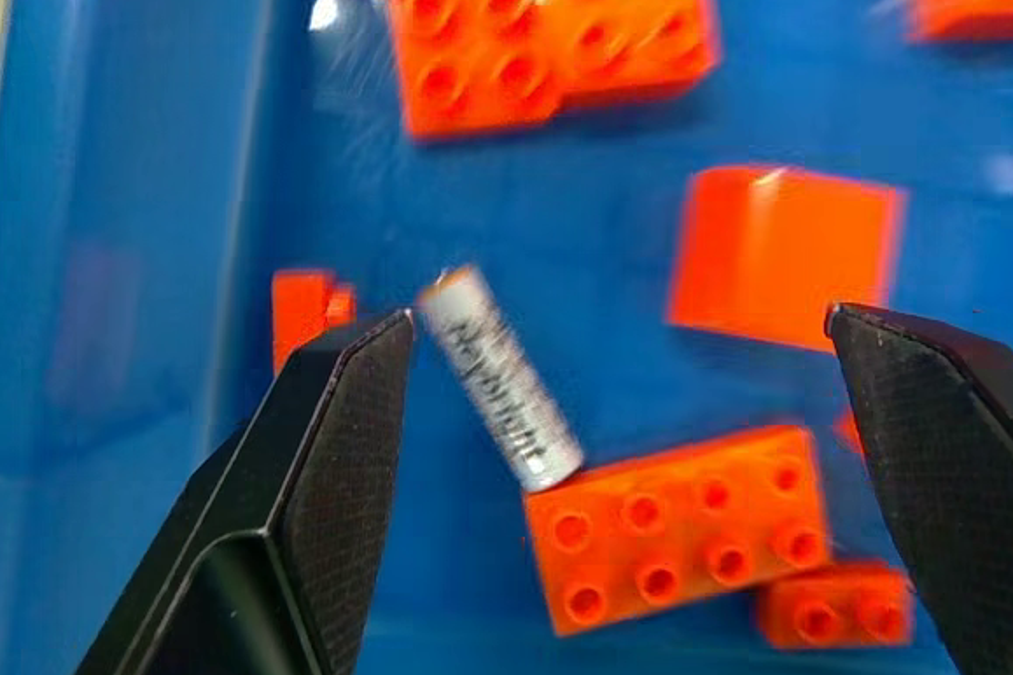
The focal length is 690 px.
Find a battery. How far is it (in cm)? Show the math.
Position in the image: (534, 438)
Edge pixels: (441, 276), (559, 481)
Apparent span = √((559 − 441)² + (481 − 276)²) = 237 px
Actual span ≈ 4.4 cm
Depth = focal length × actual span / apparent span = 690 × 4.4 / 237 = 12.8 cm
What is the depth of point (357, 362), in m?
0.077
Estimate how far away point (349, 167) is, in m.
0.134
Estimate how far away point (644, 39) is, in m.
0.126
